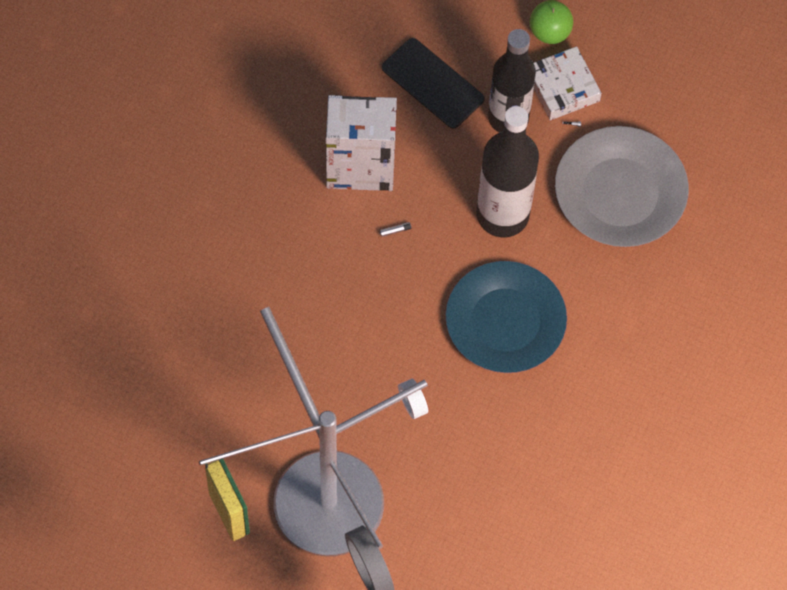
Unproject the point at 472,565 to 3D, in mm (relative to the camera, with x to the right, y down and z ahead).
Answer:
(106, 362, 3315)

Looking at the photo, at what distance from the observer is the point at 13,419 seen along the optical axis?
3.38m

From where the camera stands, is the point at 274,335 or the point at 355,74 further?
the point at 355,74

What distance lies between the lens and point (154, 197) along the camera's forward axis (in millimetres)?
3519

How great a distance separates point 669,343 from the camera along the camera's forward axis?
3.45 metres

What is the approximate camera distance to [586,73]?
11.746 feet

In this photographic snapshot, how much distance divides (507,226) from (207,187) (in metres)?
0.43

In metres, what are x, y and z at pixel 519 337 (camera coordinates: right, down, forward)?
(0.175, 0.059, 3.441)

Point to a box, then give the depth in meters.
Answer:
(360, 142), 3.392 meters

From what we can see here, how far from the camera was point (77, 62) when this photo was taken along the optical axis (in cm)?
360.3

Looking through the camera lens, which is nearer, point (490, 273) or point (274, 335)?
point (274, 335)

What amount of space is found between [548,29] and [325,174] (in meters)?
0.39

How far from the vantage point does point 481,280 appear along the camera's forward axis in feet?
11.37

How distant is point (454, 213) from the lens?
138.53 inches

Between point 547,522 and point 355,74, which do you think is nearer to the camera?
point 547,522

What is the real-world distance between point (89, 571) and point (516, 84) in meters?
0.89

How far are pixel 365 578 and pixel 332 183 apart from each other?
62.4 centimetres

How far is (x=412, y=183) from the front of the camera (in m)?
3.54
